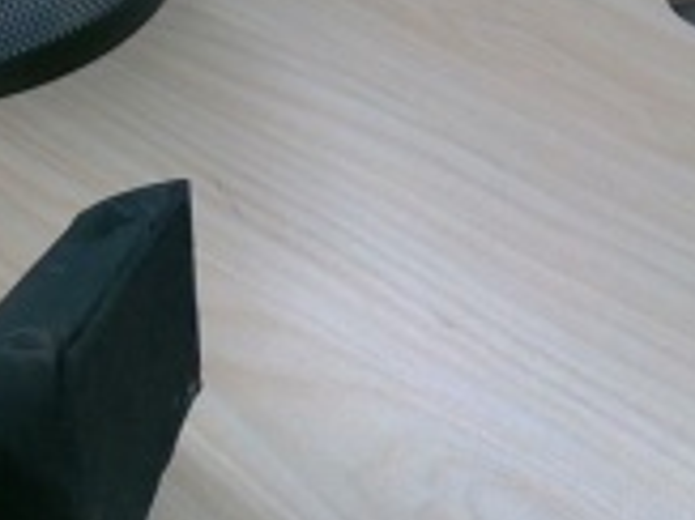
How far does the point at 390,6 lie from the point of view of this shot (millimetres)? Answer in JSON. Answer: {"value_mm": 395}
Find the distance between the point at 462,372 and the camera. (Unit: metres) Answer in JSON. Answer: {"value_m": 0.284}
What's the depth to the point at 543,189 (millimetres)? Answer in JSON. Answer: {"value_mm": 329}
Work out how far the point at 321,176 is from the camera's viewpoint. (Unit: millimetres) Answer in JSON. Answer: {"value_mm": 335}
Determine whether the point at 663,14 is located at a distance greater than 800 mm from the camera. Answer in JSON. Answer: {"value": false}
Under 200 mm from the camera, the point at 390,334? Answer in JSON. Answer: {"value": false}
